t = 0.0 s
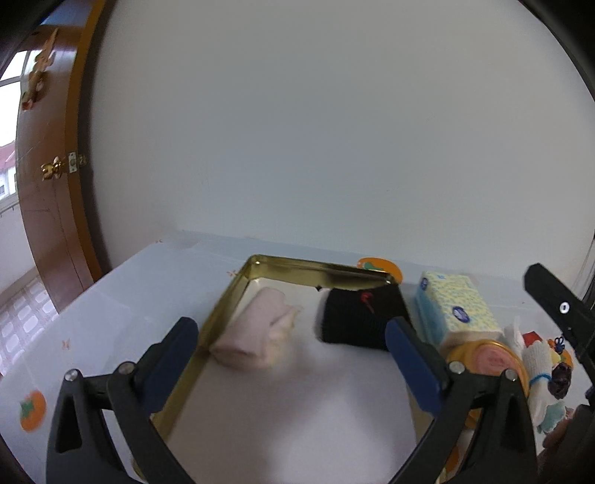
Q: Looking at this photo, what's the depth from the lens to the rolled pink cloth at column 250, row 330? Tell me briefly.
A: Its depth is about 21 cm.
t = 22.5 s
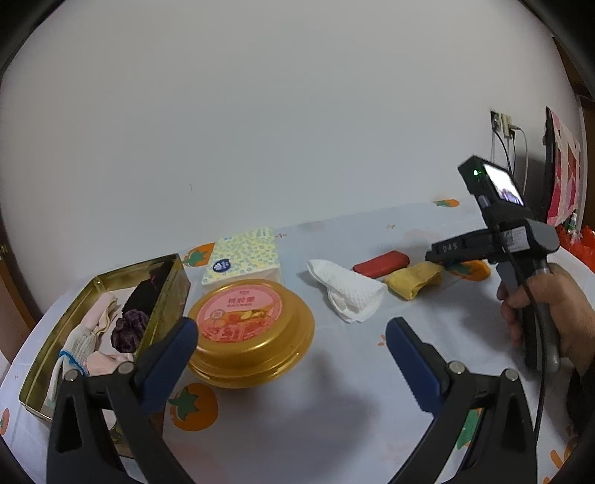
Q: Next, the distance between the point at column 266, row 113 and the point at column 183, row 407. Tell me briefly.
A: approx 46 cm
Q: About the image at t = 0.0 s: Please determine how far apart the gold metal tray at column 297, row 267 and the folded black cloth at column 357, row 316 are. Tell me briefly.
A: 11 cm or so.
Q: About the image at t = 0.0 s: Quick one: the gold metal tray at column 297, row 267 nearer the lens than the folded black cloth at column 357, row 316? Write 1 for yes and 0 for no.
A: 0
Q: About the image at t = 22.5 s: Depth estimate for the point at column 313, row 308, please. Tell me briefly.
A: Close to 25 cm.
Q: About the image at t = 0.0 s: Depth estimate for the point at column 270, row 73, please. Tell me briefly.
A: I'd estimate 31 cm.
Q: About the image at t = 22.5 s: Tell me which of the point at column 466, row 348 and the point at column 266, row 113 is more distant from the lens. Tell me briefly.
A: The point at column 266, row 113.
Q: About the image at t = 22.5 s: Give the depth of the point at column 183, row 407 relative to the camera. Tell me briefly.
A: About 15 cm from the camera.
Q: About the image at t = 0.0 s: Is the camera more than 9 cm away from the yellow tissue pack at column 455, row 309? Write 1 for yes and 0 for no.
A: 1
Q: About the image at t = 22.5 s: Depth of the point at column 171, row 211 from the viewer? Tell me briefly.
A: The depth is 43 cm.
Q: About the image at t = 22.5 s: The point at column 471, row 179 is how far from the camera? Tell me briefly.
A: Roughly 16 cm from the viewpoint.
